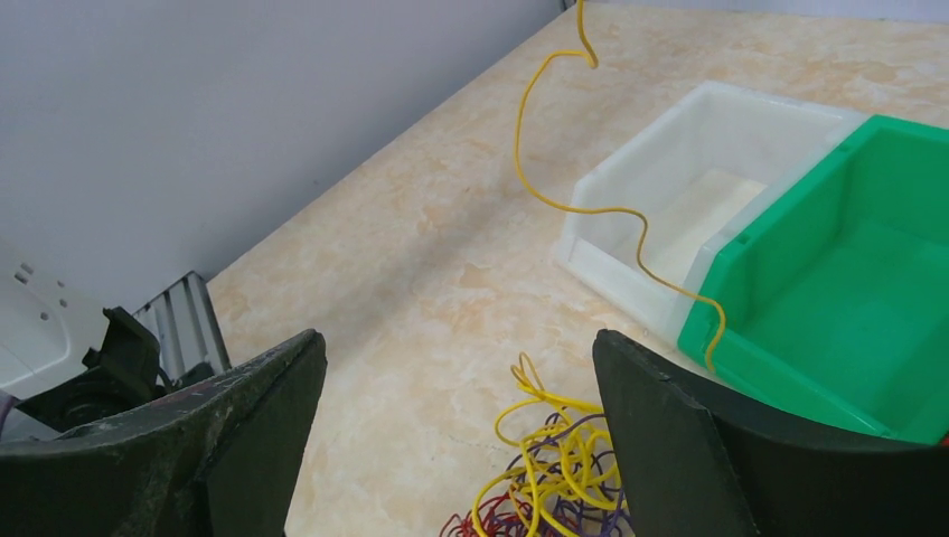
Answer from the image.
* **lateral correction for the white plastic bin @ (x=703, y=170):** Right 203 millimetres.
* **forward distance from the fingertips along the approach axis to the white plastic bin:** 255 millimetres.
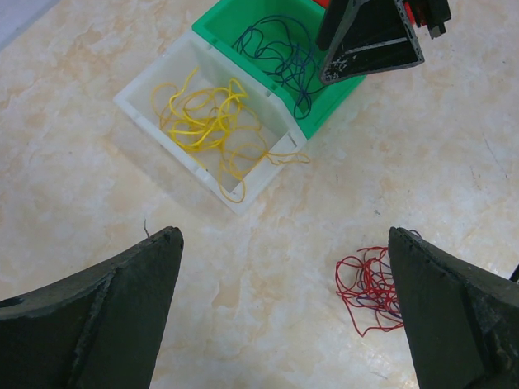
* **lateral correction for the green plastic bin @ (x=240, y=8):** Left 55 millimetres.
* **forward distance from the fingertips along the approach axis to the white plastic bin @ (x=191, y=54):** 309 millimetres.
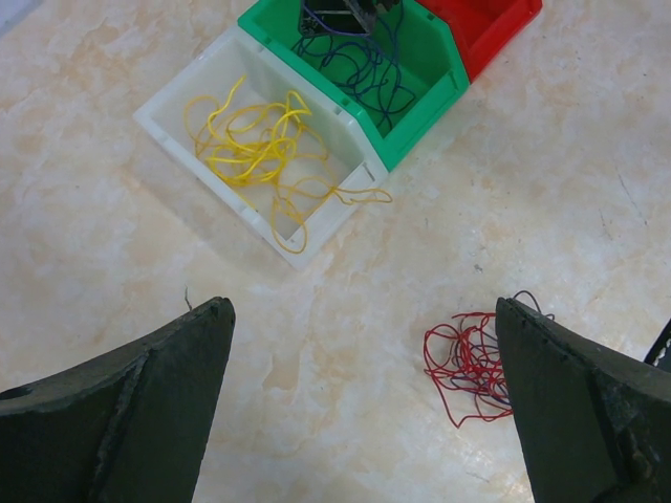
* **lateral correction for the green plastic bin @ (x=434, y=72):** Right 69 millimetres.
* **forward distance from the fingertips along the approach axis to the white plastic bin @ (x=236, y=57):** 308 millimetres.
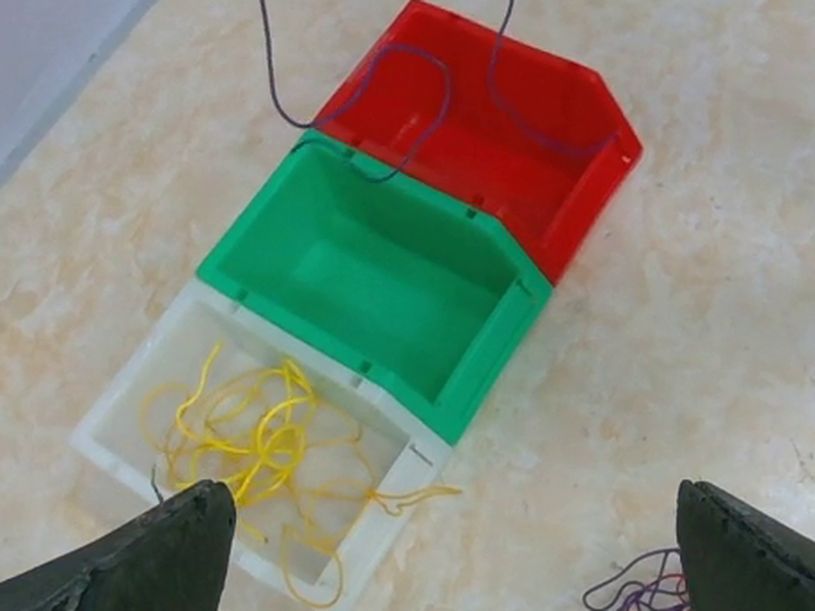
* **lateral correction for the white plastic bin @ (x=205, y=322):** Left 150 millimetres.
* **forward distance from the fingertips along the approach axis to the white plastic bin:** 255 millimetres.
